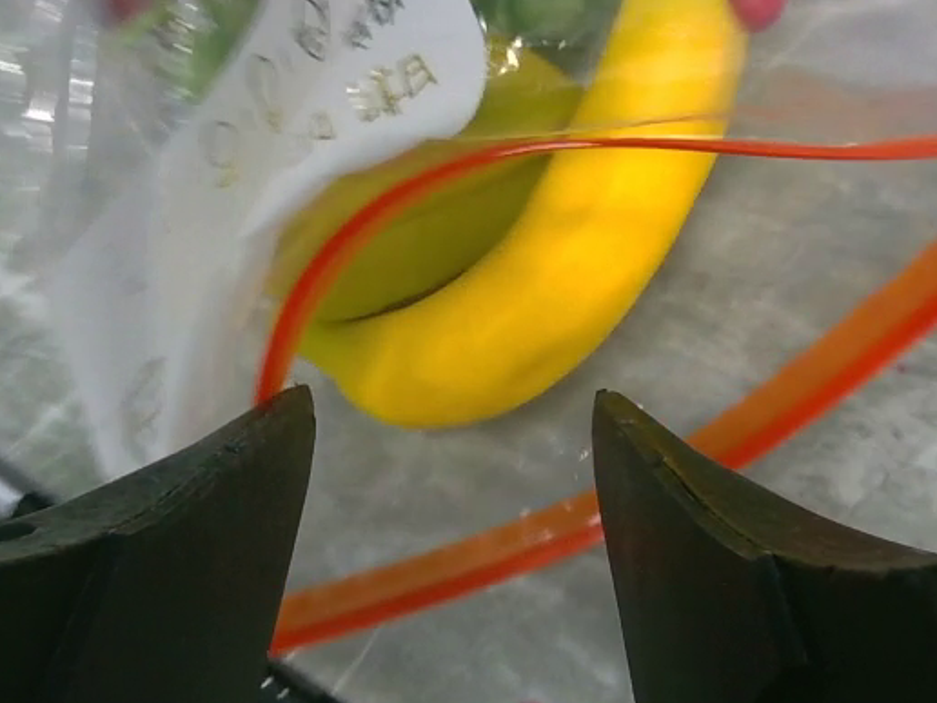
Working left-to-right across the frame, which of the yellow banana at (x=589, y=269) and the orange-red zipper strip at (x=825, y=371) gets handled last, the yellow banana at (x=589, y=269) or the orange-red zipper strip at (x=825, y=371)?
Answer: The orange-red zipper strip.
In the camera's image, would moving the orange-red zipper strip at (x=825, y=371) straight to the left head it toward the yellow banana at (x=589, y=269)?
Answer: Yes.
